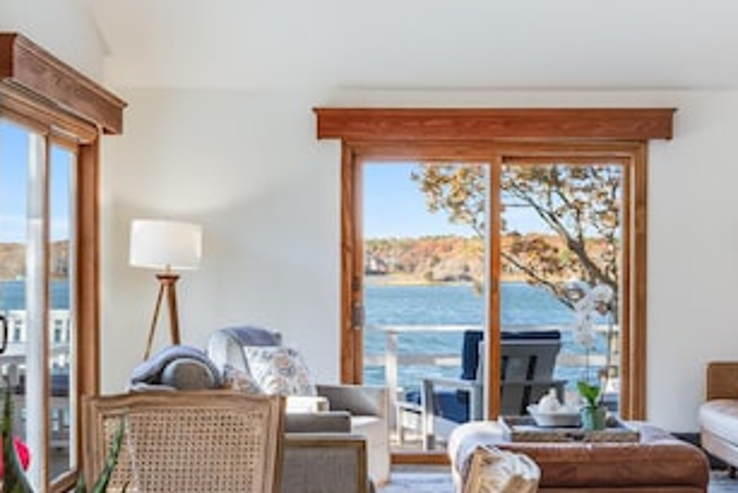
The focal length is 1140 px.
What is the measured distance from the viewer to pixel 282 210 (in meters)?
7.18

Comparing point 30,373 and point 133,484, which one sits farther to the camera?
point 30,373

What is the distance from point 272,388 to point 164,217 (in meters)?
1.74

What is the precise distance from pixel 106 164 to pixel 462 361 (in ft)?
8.40

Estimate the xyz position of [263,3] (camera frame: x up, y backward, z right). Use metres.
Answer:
(1.37, -6.51, -0.60)

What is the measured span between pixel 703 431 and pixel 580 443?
186cm

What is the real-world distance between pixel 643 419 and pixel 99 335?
3.43 meters

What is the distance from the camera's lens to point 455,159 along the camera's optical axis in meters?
7.29

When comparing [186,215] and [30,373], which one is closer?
[30,373]

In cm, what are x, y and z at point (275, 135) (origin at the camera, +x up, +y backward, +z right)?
(69, -720, -59)

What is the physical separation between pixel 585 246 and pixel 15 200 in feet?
11.7

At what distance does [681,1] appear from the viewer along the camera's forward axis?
6.42 metres

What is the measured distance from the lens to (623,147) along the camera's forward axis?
726 cm

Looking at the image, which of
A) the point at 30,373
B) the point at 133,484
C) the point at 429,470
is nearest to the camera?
the point at 133,484

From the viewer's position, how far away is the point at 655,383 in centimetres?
719

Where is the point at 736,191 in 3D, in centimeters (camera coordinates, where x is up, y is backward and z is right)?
(35, -718, 233)

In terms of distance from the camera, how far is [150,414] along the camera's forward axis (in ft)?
8.78

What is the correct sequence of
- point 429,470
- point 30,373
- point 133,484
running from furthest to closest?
point 429,470
point 30,373
point 133,484

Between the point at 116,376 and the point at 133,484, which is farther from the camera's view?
the point at 116,376

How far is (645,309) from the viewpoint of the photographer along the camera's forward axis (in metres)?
7.18

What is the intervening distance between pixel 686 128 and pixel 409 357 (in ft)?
7.48

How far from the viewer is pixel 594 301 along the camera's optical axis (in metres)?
7.34

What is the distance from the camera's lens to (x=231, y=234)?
717cm
